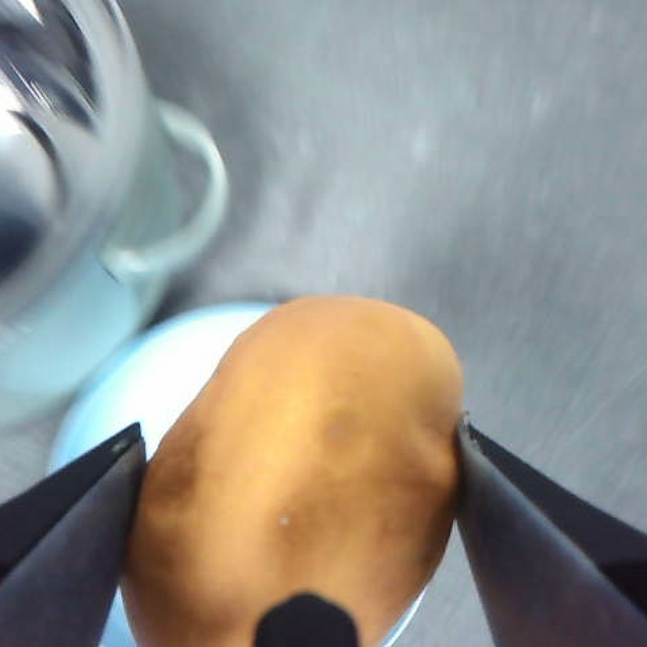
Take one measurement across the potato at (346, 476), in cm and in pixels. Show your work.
Actual size ~ 5.7 cm
Edge pixels: (148, 466), (456, 482)
Apparent size = sqrt((456 - 148)**2 + (482 - 466)**2) = 308 px
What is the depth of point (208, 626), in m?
0.093
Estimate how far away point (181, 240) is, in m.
0.229
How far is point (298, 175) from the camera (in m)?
0.364
